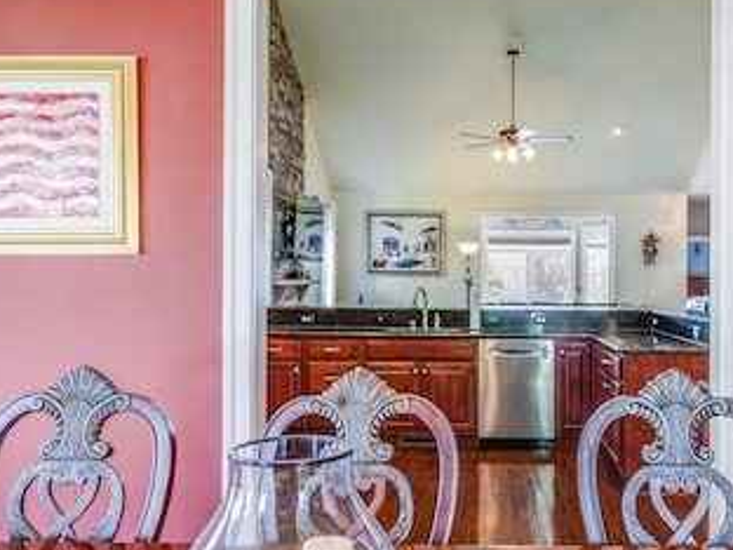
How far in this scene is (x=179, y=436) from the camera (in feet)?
7.33

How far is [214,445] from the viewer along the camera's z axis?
2221 millimetres

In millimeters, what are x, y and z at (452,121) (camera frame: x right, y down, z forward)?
(865, -1512, 6664)

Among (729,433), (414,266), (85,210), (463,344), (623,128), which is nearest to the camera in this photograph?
(729,433)

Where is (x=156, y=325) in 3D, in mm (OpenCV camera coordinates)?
(-613, 148, 2250)

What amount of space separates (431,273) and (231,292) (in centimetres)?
603

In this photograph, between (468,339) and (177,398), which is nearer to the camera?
(177,398)

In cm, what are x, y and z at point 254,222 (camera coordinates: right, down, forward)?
(-32, -17, 222)

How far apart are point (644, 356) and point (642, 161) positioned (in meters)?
3.70

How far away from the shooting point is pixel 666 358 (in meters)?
3.93

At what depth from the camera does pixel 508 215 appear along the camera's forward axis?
25.7 feet

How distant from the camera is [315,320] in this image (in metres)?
5.74

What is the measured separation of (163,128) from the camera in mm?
2226

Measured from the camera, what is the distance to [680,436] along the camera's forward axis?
1.36m

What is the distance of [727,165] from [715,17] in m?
0.47

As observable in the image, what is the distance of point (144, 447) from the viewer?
2259mm

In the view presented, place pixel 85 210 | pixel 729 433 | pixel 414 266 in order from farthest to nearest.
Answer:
pixel 414 266 → pixel 85 210 → pixel 729 433

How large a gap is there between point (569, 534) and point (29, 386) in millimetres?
2475

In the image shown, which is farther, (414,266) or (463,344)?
(414,266)

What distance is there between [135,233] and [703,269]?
7.08 metres

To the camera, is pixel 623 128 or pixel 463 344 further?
pixel 623 128

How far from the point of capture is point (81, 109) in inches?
88.5

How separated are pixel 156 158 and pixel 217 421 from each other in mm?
819
